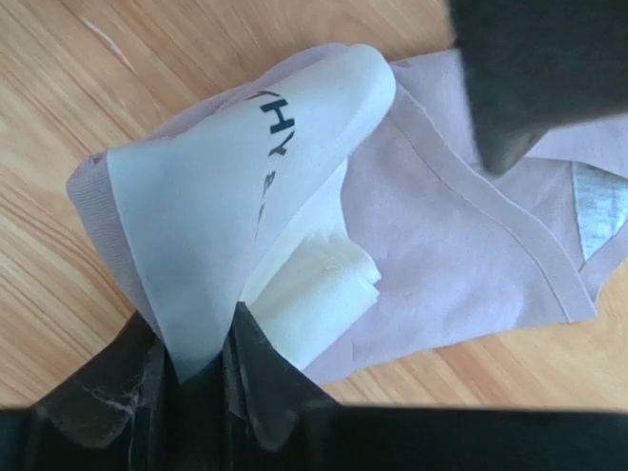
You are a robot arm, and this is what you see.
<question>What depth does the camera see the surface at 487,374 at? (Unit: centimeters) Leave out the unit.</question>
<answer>21.6</answer>
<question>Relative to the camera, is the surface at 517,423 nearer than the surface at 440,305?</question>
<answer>yep</answer>
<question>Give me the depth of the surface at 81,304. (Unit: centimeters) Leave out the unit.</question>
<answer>15.8</answer>
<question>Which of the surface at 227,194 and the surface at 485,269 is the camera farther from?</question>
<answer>surface at 485,269</answer>
